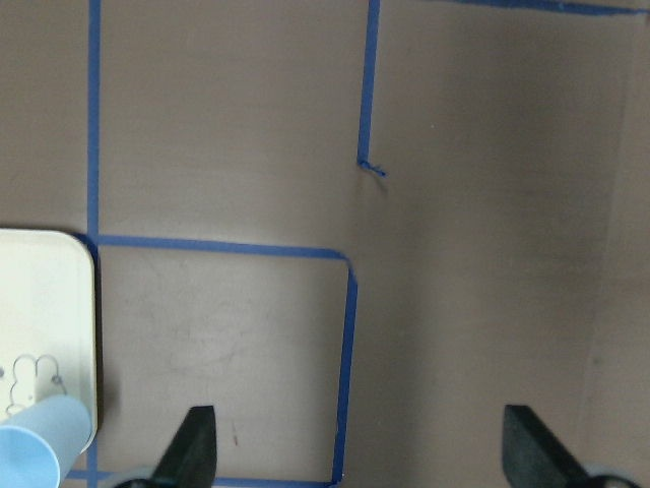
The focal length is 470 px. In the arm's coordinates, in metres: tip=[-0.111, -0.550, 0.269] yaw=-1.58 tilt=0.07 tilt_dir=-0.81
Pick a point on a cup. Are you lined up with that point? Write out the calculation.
Cup: at (44, 437)
Where the gripper would land: (327, 289)
Offset right in the image ≈ -0.230 m
Offset up in the image ≈ -0.101 m
Image right, in the arm's axes = (cos(yaw), sin(yaw)) = (cos(-1.58), sin(-1.58)) = (-0.009, -1.000)
Image up, in the arm's axes = (-sin(yaw), cos(yaw)) = (1.000, -0.009)
Move = offset right · image right + offset up · image up = -0.230 · (-0.009, -1.000) + (-0.101) · (1.000, -0.009) = (-0.099, 0.231) m
New position = tip + move = (-0.111, -0.550) + (-0.099, 0.231) = (-0.210, -0.319) m
Distance to move = √((-0.099)² + 0.231²) = 0.251 m
Lined up (within 0.02 m)? 0.251 ≥ 0.02, so no
